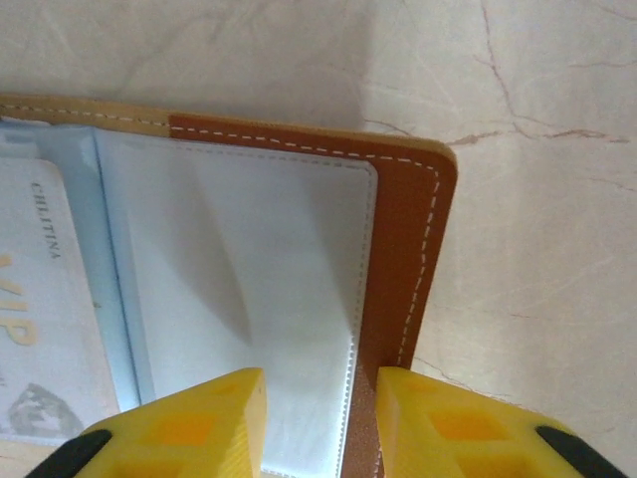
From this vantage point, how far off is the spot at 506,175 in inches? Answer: approx. 3.5 in
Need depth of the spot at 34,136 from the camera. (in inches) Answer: approx. 3.1 in
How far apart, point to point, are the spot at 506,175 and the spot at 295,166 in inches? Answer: approx. 1.9 in
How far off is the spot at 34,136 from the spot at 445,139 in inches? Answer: approx. 3.4 in
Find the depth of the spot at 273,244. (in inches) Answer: approx. 3.4 in
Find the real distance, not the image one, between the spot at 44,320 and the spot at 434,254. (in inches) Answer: approx. 3.8 in
